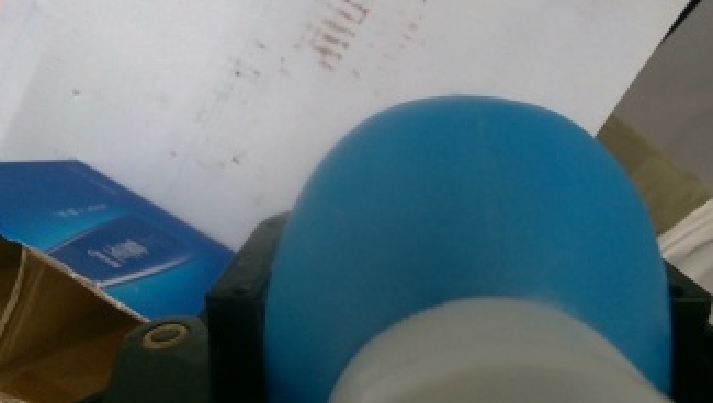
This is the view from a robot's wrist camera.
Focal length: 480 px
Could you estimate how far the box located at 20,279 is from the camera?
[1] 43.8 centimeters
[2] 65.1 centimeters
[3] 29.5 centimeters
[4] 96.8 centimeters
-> [3] 29.5 centimeters
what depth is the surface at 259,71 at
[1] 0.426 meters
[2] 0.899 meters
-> [1] 0.426 meters
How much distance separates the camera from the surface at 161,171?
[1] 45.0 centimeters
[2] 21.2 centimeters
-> [1] 45.0 centimeters
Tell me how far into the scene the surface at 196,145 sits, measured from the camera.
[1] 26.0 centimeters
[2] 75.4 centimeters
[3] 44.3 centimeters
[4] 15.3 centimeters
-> [3] 44.3 centimeters
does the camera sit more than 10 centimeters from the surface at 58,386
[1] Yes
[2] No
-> [1] Yes
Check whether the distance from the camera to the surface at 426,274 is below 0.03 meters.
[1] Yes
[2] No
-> [2] No
